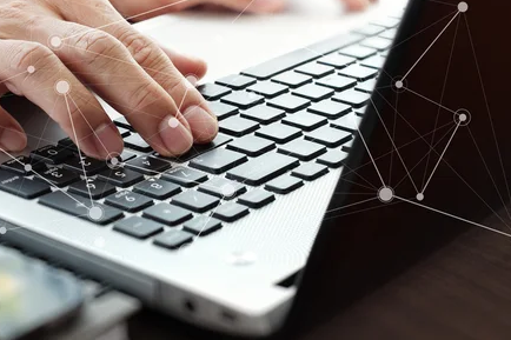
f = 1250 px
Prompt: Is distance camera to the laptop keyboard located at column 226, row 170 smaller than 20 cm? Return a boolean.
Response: False

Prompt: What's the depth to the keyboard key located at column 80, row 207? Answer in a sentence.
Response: It's roughly 51.0 cm from the lens.

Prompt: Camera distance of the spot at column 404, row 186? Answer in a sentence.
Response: It's about 46.3 cm away.

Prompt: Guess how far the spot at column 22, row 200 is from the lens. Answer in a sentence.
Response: I'd estimate 52.0 cm.

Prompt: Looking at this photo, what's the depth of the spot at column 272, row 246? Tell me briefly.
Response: 48.2 cm.

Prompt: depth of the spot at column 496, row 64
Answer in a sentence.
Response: That's 46.7 cm.

